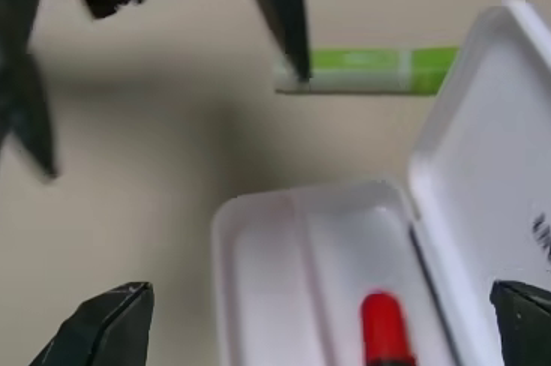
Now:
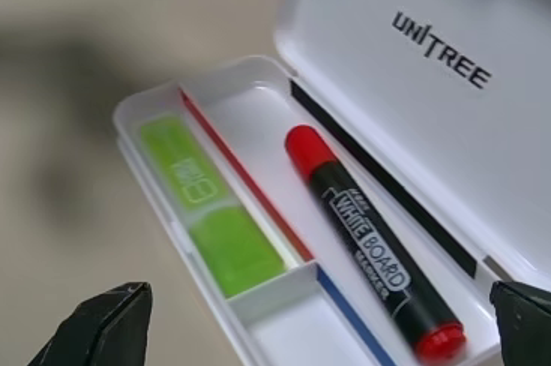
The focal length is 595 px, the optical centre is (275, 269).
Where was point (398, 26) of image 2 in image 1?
[538, 232]
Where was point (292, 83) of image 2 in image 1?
[410, 226]
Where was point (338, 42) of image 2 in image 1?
[472, 206]
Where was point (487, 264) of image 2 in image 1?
out of view
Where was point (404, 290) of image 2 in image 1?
out of view
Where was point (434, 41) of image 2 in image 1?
out of view
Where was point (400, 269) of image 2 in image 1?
out of view
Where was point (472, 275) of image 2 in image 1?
out of view
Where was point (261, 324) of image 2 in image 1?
out of view
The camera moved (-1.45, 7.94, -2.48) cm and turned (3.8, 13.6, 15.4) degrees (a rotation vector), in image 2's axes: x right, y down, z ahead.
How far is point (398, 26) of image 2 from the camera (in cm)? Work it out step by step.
Match in image 1: (538, 232)
Lens distortion: small
Corrected for the turn = (538, 232) rotated by (-3.8, -13.6, -15.4) degrees = (371, 227)
Parallax in y = 227 − 26 = 201 px
Pixels from centre = 227 − 269 = -42 px
Depth = (focal length × move down − pixels from centre × move ahead) ÷ parallax = (595 × 7.94 − (-42) × (-2.48)) ÷ 201 = (4724.3 − 104.16) ÷ 201 = 4620.14 ÷ 201 = 23.0 cm
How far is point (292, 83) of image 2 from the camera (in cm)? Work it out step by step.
Match in image 1: (410, 226)
Lens distortion: small
Corrected for the turn = (410, 226) rotated by (-3.8, -13.6, -15.4) degrees = (257, 251)
Parallax in y = 251 − 83 = 168 px
Pixels from centre = 251 − 269 = -18 px
Depth = (focal length × move down − pixels from centre × move ahead) ÷ parallax = (595 × 7.94 − (-18) × (-2.48)) ÷ 168 = (4724.3 − 44.64) ÷ 168 = 4679.66 ÷ 168 = 27.9 cm
